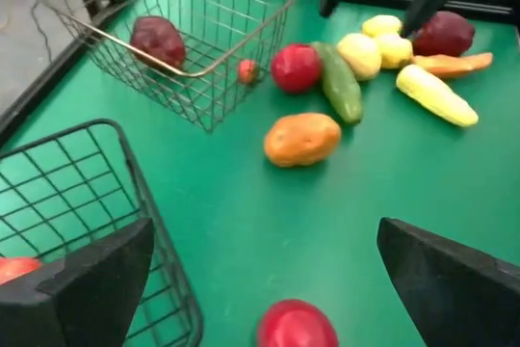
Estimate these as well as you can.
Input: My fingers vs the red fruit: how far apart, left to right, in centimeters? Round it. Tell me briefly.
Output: Roughly 4 centimeters right.
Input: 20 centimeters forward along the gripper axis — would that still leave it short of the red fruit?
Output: no
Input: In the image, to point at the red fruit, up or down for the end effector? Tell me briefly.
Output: Nudge it down.
